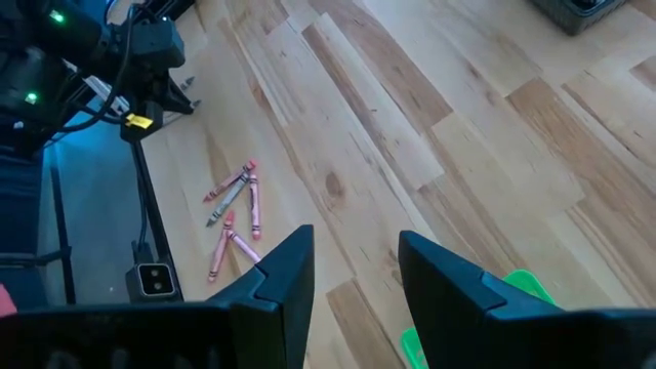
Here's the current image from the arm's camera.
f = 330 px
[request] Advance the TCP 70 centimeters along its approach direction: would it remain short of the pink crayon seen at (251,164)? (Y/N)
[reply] N
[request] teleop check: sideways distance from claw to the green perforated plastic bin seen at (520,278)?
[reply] Right by 12.6 centimeters
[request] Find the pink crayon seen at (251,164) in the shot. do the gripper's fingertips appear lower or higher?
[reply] Lower
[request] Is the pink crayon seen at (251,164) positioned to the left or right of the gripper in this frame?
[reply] Left
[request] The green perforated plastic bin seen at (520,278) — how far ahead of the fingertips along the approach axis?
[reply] Around 10.9 centimeters
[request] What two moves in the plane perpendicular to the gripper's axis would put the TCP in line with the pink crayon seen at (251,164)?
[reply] Left by 12.0 centimeters and down by 7.2 centimeters
